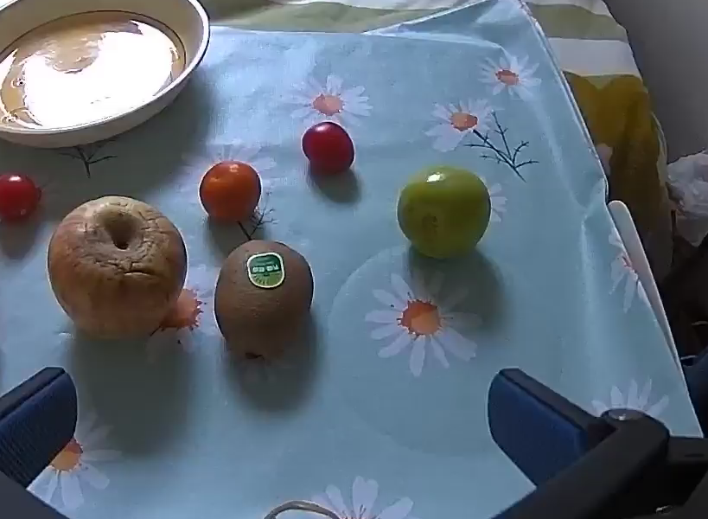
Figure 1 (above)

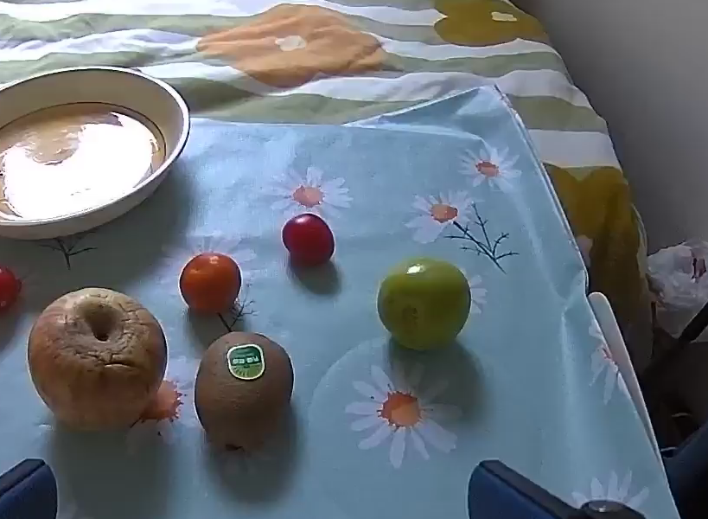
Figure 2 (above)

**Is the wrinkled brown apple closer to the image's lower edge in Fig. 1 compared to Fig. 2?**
no

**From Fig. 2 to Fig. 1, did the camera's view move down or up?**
down

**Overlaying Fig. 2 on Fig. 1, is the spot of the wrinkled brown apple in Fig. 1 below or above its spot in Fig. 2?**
above

